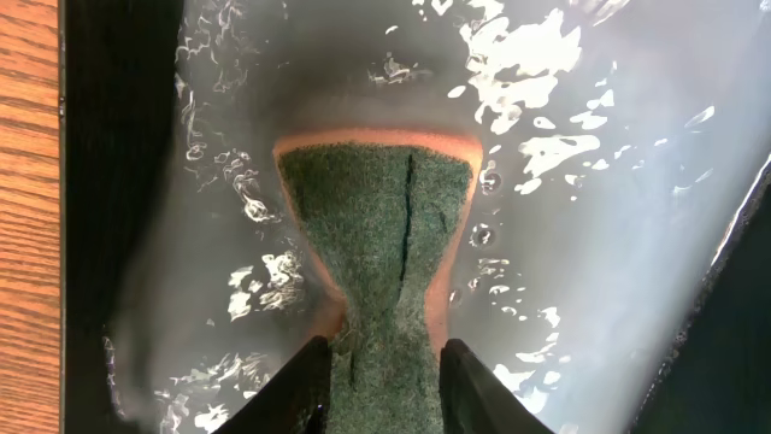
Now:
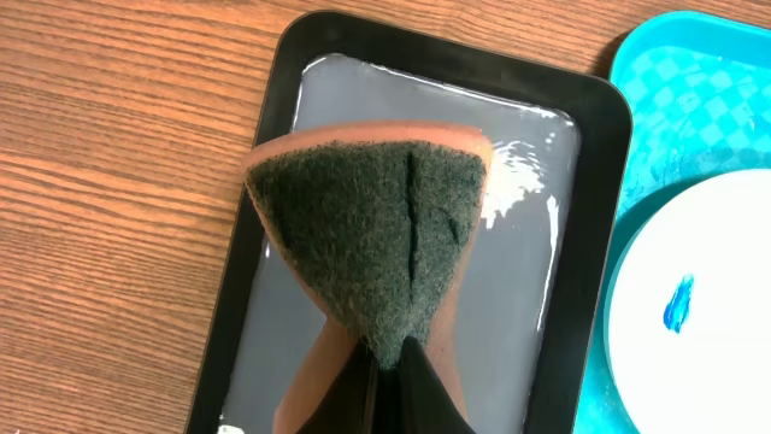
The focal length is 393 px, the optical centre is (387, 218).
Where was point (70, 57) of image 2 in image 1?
out of view
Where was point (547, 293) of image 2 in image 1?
[704, 284]
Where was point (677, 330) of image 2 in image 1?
out of view
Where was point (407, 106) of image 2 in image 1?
out of view
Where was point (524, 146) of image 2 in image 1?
out of view
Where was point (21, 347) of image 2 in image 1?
out of view
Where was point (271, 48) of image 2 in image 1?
out of view
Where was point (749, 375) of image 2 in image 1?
out of view
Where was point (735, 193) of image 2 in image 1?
out of view
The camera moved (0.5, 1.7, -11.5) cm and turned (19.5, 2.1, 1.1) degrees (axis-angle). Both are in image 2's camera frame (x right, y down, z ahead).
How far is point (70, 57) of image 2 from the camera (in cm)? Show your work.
In image 1: out of view, so can't triangulate
Depth ≈ 22.7 cm
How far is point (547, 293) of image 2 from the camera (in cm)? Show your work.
In image 1: (704, 284)
Lens distortion: small
Without the rotation = (704, 284) rotated by (-19.5, -2.1, -1.1) degrees = (720, 424)
Shift in x = 720 − 547 = 173 px
Pixels from centre = 720 − 387 = 333 px
Depth = (focal length × move right − pixels from centre × move ahead) / shift = (393 × 0.5 − 333 × (-11.5)) / 173 = (196.5 − (-3829.5)) / 173 = 4026 / 173 = 23.3 cm
